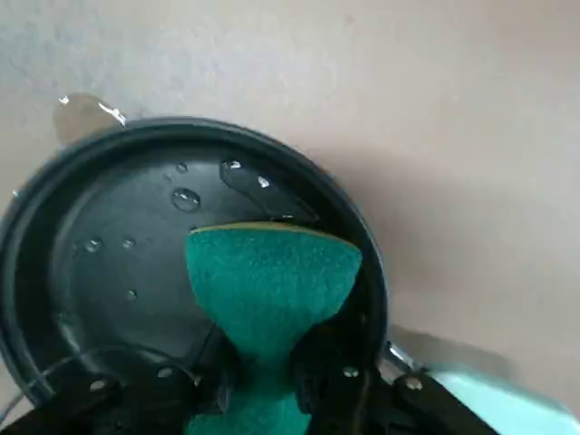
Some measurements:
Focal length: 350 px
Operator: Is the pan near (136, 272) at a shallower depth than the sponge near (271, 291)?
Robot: Nope.
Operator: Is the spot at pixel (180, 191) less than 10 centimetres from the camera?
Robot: Nope.
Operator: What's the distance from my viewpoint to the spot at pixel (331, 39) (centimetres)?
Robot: About 14.4 centimetres.
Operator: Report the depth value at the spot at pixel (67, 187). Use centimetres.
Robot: About 14.1 centimetres.
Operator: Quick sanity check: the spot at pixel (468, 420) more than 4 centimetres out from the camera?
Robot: Yep.
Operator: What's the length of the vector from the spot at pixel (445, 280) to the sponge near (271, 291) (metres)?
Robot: About 0.093 metres.
